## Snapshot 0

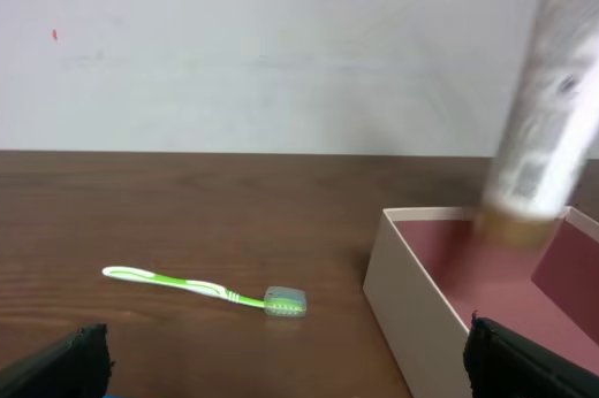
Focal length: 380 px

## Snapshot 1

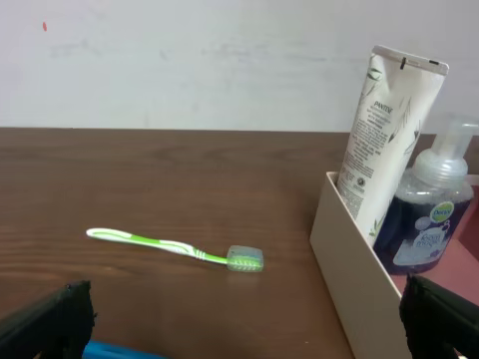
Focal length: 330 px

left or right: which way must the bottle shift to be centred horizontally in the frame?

left

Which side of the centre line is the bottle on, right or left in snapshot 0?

right

